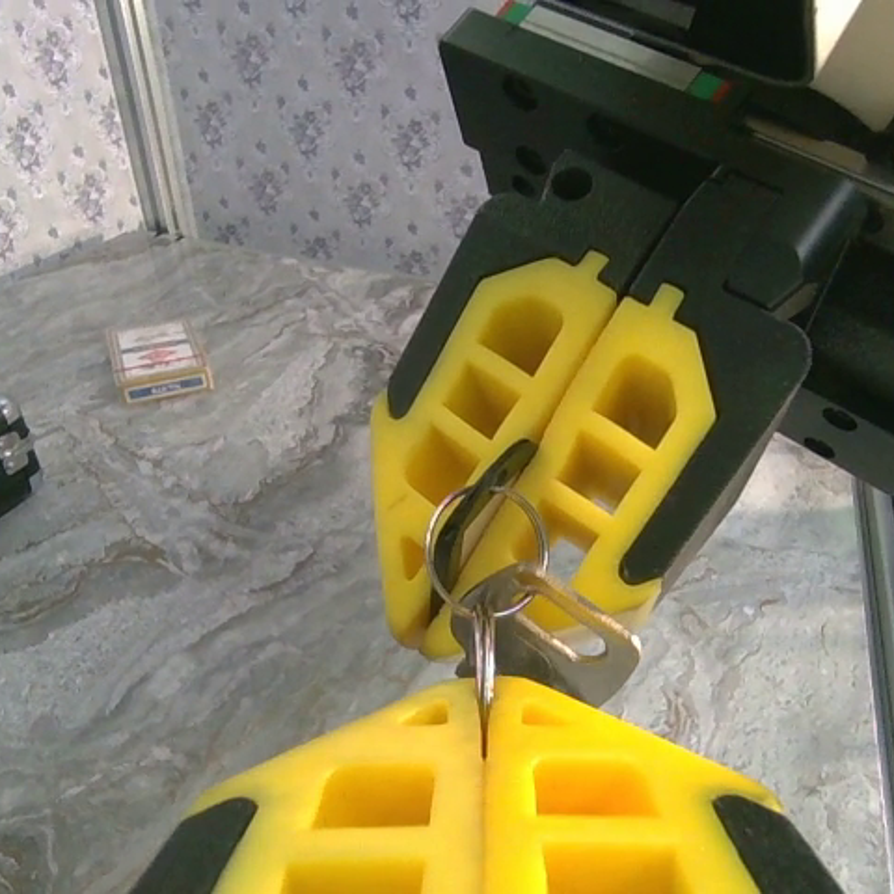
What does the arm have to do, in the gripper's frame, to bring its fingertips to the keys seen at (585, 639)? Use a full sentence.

Seen from the gripper's frame, the fingertips reach the keys seen at (585, 639) by moving 1.5cm right, 0.2cm up and 1.4cm forward.

